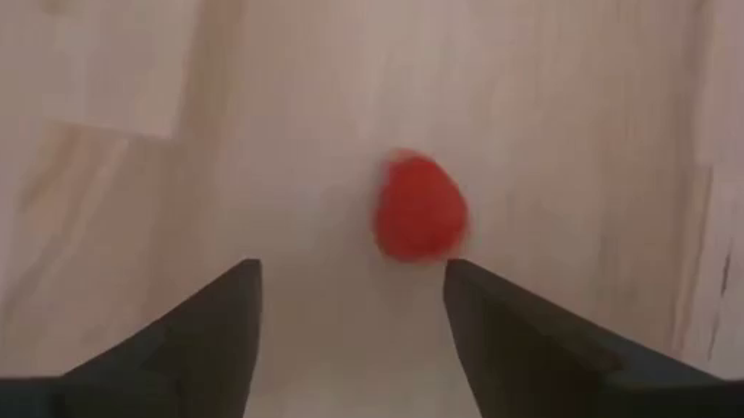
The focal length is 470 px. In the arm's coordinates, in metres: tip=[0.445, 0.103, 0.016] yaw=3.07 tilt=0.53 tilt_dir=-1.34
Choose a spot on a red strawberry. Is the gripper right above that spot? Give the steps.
Red strawberry: at (421, 214)
Where the gripper would land: (367, 271)
Gap right in the image ≈ 0.014 m
Gap up in the image ≈ 0.014 m
Image right, in the arm's axes = (cos(yaw), sin(yaw)) = (cos(3.07), sin(3.07)) = (-0.997, 0.072)
Image up, in the arm's axes = (-sin(yaw), cos(yaw)) = (-0.072, -0.997)
Move = gap right * image right + gap up * image up = 0.014 * (-0.997, 0.072) + 0.014 * (-0.072, -0.997) = (-0.015, -0.013) m
Target = tip + move = (0.445, 0.103) + (-0.015, -0.013) = (0.430, 0.090) m
Distance to move = sqrt((-0.015)^2 + (-0.013)^2) = 0.01985 m
Lined up (within 0.02 m)? 0.01985 < 0.02, so yes
